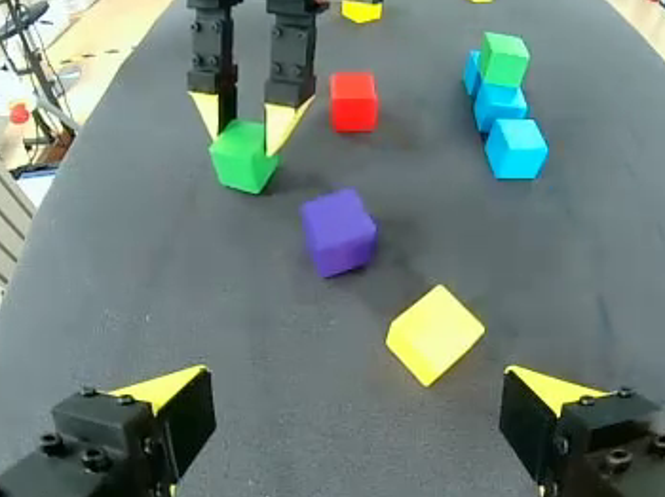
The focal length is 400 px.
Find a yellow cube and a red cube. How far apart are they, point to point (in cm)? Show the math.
Yellow cube: pixel (437, 331), depth ≈ 16.5 cm
Red cube: pixel (352, 90), depth ≈ 25.6 cm
Offset across the image ≈ 14.3 cm
Depth offset = 25.6 − 16.5 = 9.1 cm
Distance = √(offset across the image² + depth offset²) = √(14.3² + 9.1²) = 16.9 cm
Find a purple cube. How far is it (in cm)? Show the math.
Pixel: (341, 228)
Edge pixels: (328, 196), (352, 268)
Size in pixels = √((352 − 328)² + (268 − 196)²) = 76 px
True size ≈ 3.9 cm
Distance = focal length × true size ÷ size in pixels = 400 × 3.9 ÷ 76 = 20.5 cm
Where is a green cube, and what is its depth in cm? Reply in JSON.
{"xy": [238, 150], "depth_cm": 21.9}
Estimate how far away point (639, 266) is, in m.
0.224
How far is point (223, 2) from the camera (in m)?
0.181
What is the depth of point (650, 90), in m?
0.360
